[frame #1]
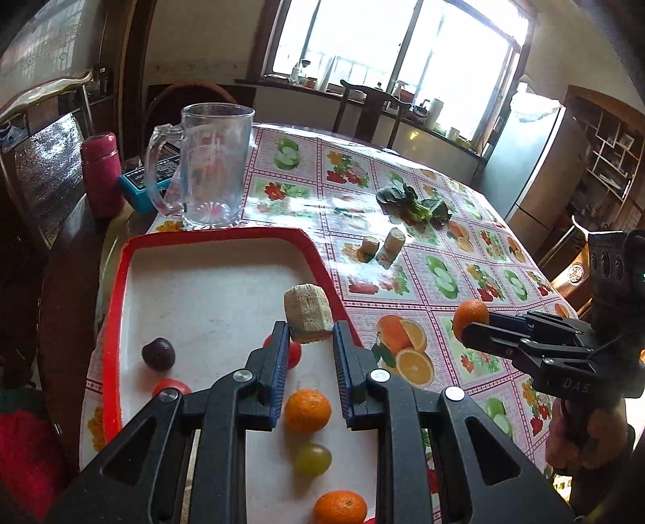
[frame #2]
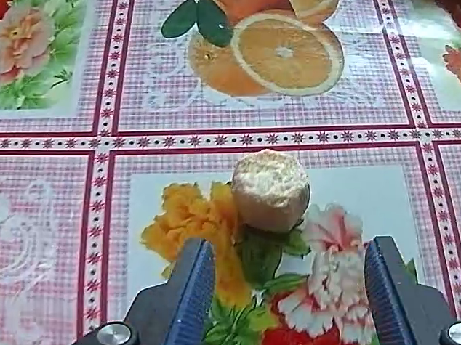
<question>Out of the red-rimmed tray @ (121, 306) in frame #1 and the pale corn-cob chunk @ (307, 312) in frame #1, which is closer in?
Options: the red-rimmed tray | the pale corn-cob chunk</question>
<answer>the pale corn-cob chunk</answer>
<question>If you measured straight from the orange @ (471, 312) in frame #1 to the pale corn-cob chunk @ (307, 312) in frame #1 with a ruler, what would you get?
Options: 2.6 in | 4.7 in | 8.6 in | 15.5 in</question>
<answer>4.7 in</answer>
